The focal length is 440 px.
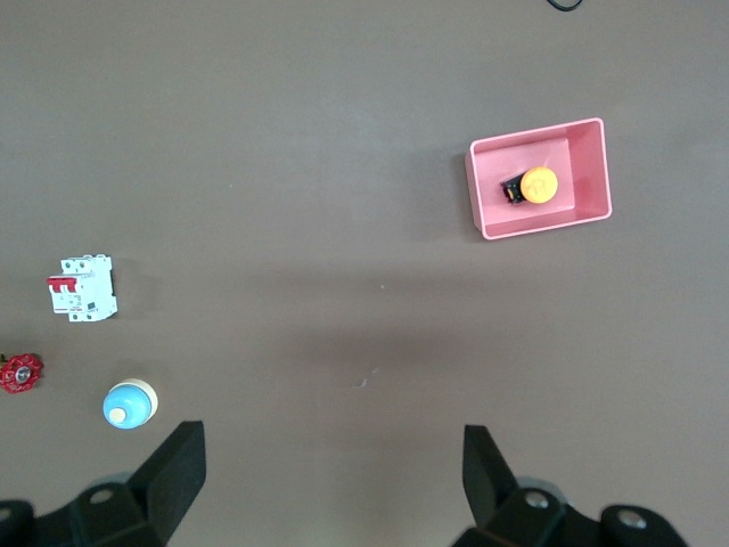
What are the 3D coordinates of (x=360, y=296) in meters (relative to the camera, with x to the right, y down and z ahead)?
(-0.009, 0.028, 0.575)

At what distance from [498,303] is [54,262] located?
582 millimetres

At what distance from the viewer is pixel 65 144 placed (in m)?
0.544

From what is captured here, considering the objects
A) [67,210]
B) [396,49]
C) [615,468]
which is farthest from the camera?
[615,468]

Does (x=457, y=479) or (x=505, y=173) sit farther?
(x=457, y=479)

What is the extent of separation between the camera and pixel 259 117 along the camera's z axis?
0.537 meters

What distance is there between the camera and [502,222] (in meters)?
0.553

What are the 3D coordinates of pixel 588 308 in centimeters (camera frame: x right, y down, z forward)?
(29.0, 4.3, 57.5)

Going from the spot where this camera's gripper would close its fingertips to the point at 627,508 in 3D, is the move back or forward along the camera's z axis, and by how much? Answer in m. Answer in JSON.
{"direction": "back", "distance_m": 0.063}

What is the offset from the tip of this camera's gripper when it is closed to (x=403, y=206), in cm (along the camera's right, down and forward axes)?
(5.7, -14.6, 39.1)

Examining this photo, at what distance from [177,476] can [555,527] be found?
0.101 metres

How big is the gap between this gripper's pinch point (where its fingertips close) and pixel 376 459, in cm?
49.2

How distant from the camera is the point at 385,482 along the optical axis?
0.619 metres

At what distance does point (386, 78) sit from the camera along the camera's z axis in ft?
1.735

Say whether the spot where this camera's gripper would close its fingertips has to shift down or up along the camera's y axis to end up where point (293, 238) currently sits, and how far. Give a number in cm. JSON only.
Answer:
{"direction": "up", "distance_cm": 10.6}

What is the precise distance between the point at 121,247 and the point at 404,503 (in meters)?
0.520

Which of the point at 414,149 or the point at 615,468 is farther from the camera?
the point at 615,468

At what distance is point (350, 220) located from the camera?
558mm

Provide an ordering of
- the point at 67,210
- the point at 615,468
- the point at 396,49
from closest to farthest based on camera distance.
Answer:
the point at 396,49
the point at 67,210
the point at 615,468

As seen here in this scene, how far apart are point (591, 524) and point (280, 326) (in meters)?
0.507

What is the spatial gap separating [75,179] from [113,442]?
1.185 feet

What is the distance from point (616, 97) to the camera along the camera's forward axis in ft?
1.741

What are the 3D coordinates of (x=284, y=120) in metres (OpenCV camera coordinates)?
(-0.102, -0.190, 0.538)

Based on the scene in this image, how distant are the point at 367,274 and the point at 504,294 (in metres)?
0.180

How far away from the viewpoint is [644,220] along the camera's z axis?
21.86 inches

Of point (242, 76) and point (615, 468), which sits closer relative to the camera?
point (242, 76)

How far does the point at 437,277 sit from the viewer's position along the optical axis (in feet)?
1.869
